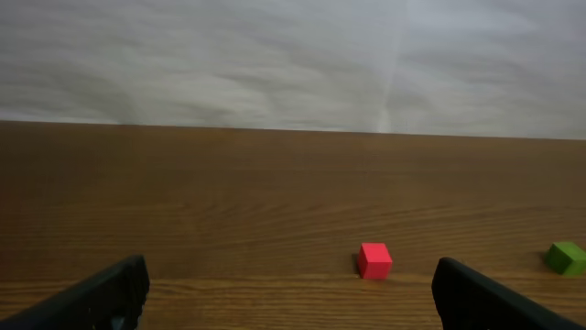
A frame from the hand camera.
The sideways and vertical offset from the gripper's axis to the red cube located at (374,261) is 8.1 centimeters to the right and 15.0 centimeters down.
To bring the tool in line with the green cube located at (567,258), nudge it right.
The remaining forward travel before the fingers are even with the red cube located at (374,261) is 16.4 centimeters.
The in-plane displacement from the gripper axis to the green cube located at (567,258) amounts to 30.4 centimeters to the right and 16.8 centimeters down.
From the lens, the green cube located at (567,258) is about 33.2 centimeters away.
